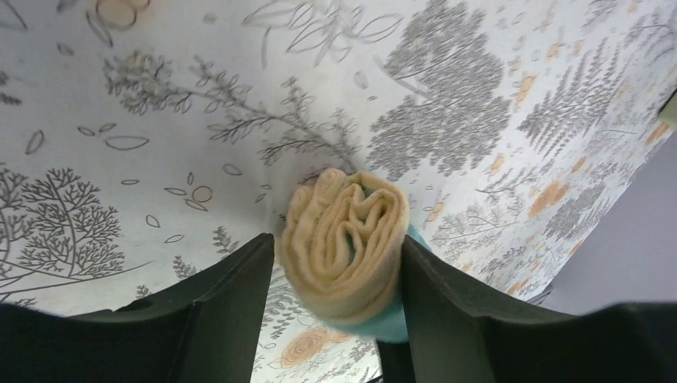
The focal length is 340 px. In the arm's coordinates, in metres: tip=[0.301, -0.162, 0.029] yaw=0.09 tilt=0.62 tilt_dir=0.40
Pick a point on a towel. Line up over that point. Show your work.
Towel: pixel (339, 241)
Spot straight below the gripper: (334, 239)
Error right in the image ≈ -0.009 m
Error up in the image ≈ 0.021 m
Image right, in the arm's axes = (cos(yaw), sin(yaw)) = (cos(0.09), sin(0.09)) = (0.996, 0.090)
Image up, in the arm's axes = (-sin(yaw), cos(yaw)) = (-0.090, 0.996)
Move = error right * image right + error up * image up = -0.009 * (0.996, 0.090) + 0.021 * (-0.090, 0.996) = (-0.011, 0.020) m
Goal = tip + move = (0.301, -0.162) + (-0.011, 0.020) = (0.290, -0.142) m
Length of the move = sqrt((-0.011)^2 + 0.020^2) = 0.023 m
Already lined up (within 0.02 m)? 0.023 >= 0.02, so no
